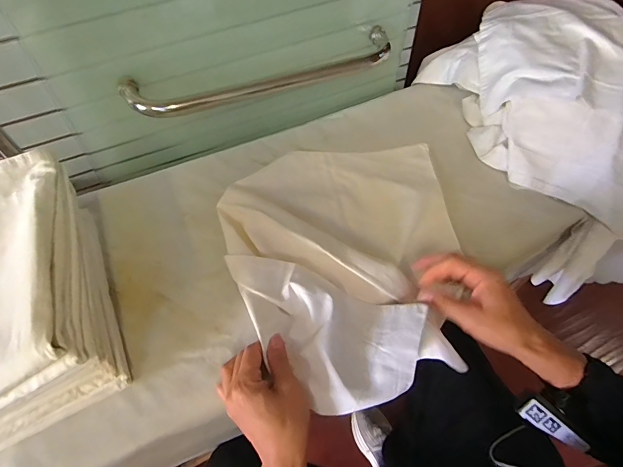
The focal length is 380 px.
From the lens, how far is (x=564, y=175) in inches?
23.89

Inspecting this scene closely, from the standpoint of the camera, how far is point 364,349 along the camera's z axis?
0.439 metres

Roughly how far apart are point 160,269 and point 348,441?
0.745 metres

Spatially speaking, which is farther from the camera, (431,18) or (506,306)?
(431,18)

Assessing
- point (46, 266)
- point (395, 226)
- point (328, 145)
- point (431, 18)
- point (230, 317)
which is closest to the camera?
point (46, 266)

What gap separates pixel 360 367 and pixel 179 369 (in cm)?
21.7

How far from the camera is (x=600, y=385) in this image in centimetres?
38.2

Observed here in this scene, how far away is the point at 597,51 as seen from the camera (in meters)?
0.605

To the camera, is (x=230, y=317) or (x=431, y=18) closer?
(x=230, y=317)

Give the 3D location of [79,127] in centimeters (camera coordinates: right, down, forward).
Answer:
(-35.8, -16.4, 58.6)

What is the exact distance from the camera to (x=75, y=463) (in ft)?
1.330

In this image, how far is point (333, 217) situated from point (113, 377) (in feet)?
1.156

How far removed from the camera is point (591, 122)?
58.2 cm

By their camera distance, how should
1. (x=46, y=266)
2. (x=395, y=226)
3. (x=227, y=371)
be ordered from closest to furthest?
1. (x=46, y=266)
2. (x=227, y=371)
3. (x=395, y=226)

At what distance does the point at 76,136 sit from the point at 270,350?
45.1 cm

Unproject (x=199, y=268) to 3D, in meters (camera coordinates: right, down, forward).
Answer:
(-0.156, 0.049, 0.530)

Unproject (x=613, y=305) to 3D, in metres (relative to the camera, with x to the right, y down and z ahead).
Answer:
(1.069, 0.254, 1.348)

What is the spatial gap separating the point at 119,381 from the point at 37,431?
0.325 feet

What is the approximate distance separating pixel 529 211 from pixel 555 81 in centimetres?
20.9

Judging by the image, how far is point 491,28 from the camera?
2.256 feet

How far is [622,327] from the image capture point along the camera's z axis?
134.9cm

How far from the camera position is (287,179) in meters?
0.618

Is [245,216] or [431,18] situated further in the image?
[431,18]
